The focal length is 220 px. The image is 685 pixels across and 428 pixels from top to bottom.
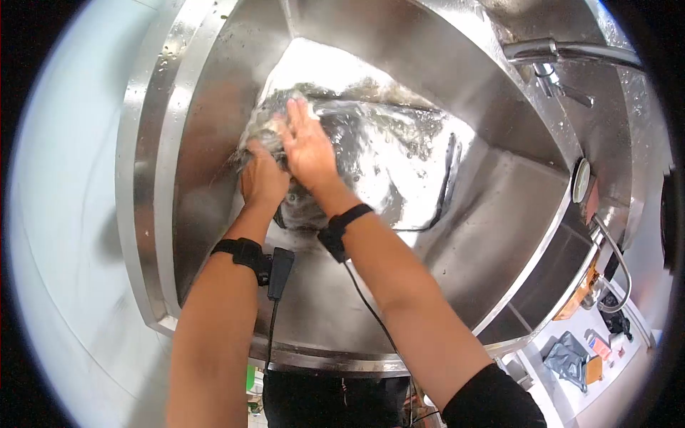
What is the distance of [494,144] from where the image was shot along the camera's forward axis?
0.426m

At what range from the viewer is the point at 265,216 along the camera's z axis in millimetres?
301

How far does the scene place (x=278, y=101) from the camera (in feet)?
1.087

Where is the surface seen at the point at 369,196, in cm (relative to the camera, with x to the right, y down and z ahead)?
(5.5, -5.2, 46.9)

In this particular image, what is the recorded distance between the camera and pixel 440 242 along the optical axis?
1.804 feet

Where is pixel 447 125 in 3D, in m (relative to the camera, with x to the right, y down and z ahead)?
(0.227, -0.209, 0.410)

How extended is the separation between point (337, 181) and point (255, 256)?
0.214m

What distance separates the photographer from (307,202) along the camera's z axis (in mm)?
467

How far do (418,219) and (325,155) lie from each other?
0.273 m

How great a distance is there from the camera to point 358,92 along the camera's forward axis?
36.2 cm

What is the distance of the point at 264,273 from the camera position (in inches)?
10.12

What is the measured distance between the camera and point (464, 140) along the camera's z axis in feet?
1.380

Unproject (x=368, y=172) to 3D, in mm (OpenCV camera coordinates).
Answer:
(51, -101, 448)

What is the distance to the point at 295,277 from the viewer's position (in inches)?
18.93

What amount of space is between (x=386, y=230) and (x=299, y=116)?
253 mm
